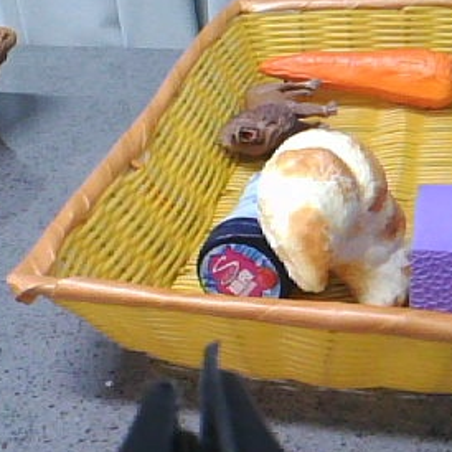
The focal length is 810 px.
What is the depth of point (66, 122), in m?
0.661
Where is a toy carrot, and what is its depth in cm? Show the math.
Pixel: (408, 76)
Edge pixels: (397, 103), (400, 49)
Apparent span = sqrt((400 - 397)^2 + (103 - 49)^2) = 54 px
True span ≈ 3.8 cm
Distance = focal length * true span / apparent span = 810 * 3.8 / 54 = 57.0 cm
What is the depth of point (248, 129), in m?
0.522
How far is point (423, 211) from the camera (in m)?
0.351
